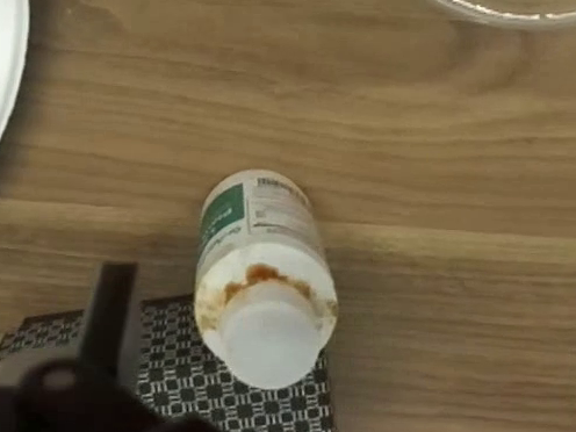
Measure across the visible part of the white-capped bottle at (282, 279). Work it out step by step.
Physical size ~ 3.9 cm
Edge pixels: (196, 279), (331, 279)
Size in pixels = 331 - 196 = 135 px
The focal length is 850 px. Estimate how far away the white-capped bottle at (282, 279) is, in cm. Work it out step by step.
Distance from the camera = focal length * physical size / size in pixels = 850 * 3.9 / 135 = 24.6 cm
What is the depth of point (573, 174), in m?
0.313
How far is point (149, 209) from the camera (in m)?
0.319
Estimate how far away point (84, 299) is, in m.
0.330
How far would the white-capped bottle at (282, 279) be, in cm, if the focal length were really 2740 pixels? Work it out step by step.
Distance from the camera = focal length * physical size / size in pixels = 2740 * 3.9 / 135 = 79.2 cm
